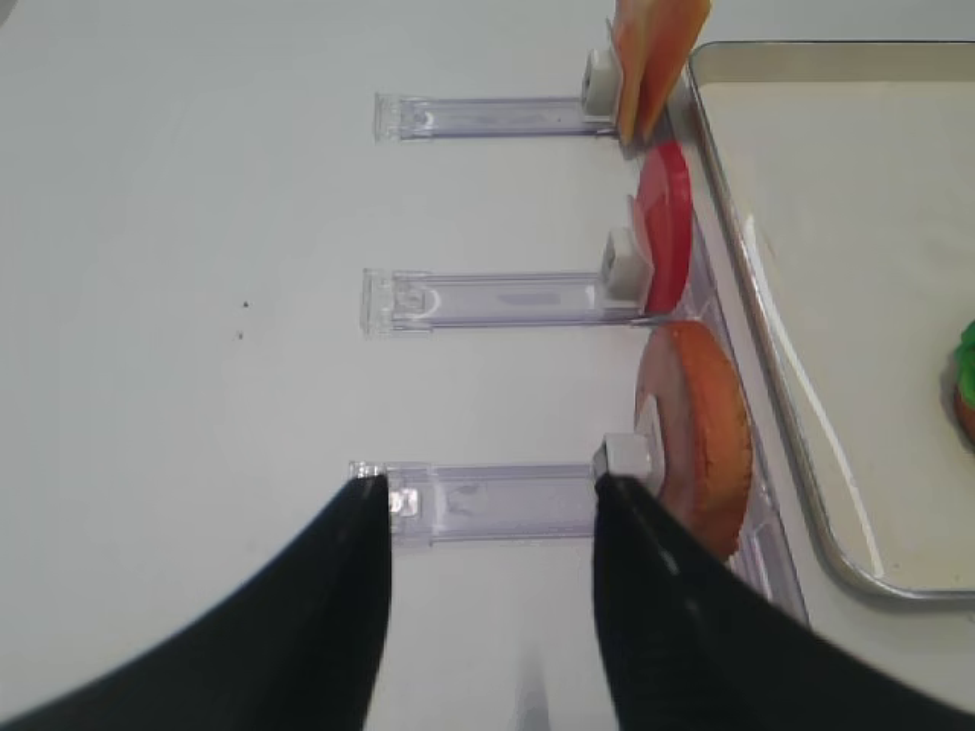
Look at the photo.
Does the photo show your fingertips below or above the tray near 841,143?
The fingertips appear below the tray near 841,143 in the photo.
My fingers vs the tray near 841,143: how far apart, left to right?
Close to 22.2 cm right.
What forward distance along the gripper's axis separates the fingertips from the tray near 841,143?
37.4 cm ahead.
